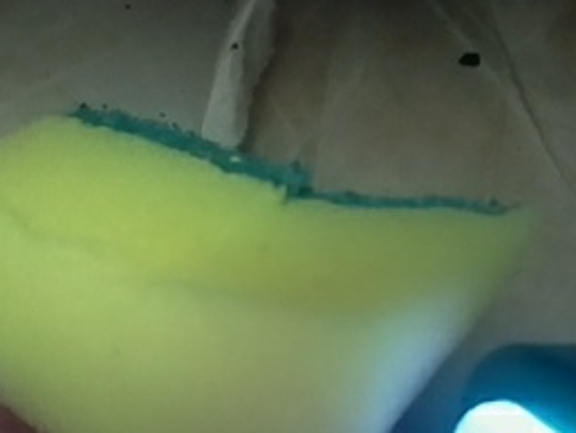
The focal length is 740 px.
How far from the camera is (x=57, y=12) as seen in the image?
0.111 m

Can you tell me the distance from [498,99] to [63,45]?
0.228 ft

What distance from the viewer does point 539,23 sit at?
4.61 inches

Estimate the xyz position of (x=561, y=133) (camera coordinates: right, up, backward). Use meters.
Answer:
(0.042, 0.013, -0.121)

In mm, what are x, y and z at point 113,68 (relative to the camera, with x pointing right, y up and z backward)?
(-27, 23, -113)

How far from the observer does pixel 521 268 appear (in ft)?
0.391

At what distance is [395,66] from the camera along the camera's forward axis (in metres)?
0.120

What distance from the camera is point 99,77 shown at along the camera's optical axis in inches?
4.41

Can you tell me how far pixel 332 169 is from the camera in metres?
0.115

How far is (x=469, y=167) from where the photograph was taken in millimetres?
120

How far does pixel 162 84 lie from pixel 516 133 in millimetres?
56

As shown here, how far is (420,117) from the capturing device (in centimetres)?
12.0

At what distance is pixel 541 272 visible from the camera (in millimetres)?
119

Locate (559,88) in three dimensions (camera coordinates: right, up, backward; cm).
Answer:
(4.2, 2.0, -12.0)
